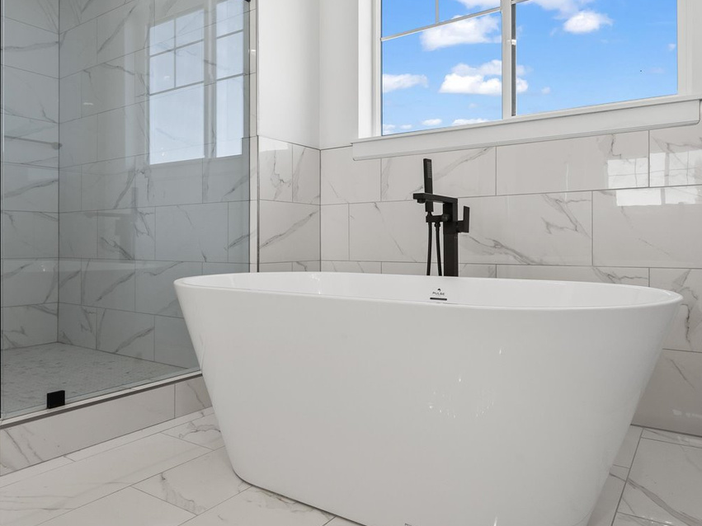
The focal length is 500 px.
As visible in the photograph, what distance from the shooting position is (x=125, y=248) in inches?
85.2

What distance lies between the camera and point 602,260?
1.95m

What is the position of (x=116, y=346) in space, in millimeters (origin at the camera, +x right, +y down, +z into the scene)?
(-982, 352, 2162)

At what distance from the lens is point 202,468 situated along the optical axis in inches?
64.5

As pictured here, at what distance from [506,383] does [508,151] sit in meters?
1.41

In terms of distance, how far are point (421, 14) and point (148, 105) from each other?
1.44 meters

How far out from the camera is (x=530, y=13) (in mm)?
2276

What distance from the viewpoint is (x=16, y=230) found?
1874 millimetres

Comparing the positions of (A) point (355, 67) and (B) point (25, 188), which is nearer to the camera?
(B) point (25, 188)

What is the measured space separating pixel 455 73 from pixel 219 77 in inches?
45.8

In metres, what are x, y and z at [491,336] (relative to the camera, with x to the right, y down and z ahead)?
(0.28, 0.15, 1.00)

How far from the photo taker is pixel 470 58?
2.48m

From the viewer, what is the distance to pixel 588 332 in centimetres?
94

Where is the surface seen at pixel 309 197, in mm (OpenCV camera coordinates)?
(-218, -352, 2716)

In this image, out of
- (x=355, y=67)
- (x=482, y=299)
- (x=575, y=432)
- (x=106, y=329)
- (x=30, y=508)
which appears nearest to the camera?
(x=575, y=432)

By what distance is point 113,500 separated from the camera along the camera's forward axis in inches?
56.7

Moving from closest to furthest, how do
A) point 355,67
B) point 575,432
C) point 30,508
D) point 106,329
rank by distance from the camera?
point 575,432, point 30,508, point 106,329, point 355,67

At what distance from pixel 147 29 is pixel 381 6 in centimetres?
122

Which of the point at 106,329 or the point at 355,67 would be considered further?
the point at 355,67

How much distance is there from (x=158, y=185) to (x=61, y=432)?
104 cm

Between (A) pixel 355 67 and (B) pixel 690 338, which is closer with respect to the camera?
(B) pixel 690 338

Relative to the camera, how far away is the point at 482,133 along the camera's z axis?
222cm

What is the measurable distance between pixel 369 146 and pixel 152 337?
137 cm
